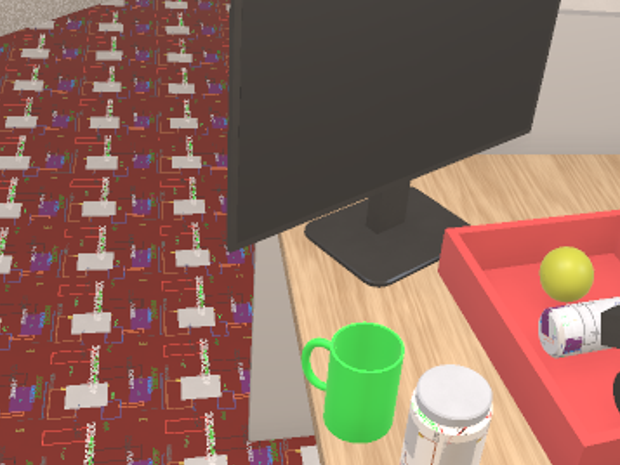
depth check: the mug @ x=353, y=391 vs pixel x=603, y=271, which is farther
pixel x=603, y=271
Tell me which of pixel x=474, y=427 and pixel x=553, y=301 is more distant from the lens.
pixel x=553, y=301
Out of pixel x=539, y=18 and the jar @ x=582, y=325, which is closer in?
the jar @ x=582, y=325
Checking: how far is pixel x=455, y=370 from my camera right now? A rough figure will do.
92 cm
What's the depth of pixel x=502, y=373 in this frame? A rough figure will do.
111 cm
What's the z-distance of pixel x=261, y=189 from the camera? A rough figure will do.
112 cm
